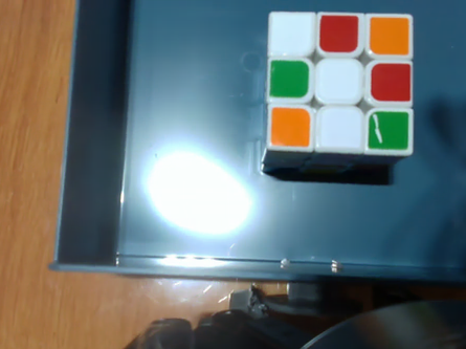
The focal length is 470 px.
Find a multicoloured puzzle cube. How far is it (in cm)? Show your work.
Pixel: (339, 74)
Edge pixels: (266, 91), (413, 91)
Size in the image = 413 − 266 = 147 px
Physical size ≈ 5.5 cm
Distance from the camera = focal length × physical size ÷ size in the image = 470 × 5.5 ÷ 147 = 17.6 cm
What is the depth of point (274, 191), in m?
0.233
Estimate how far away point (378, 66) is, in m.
0.180
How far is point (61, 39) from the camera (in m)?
0.251
